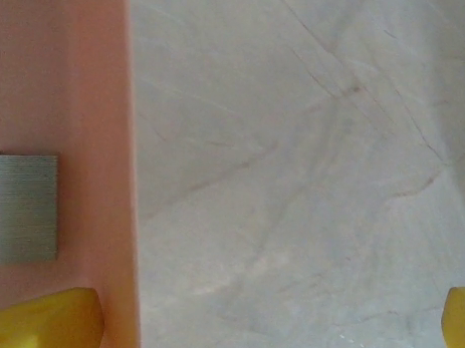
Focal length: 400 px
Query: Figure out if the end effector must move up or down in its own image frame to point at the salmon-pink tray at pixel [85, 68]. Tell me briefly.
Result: In the picture, up.
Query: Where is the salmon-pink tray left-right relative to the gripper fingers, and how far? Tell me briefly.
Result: My estimate is 4.6 cm to the left.
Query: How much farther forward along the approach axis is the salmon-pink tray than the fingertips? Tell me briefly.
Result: Estimated 2.9 cm.
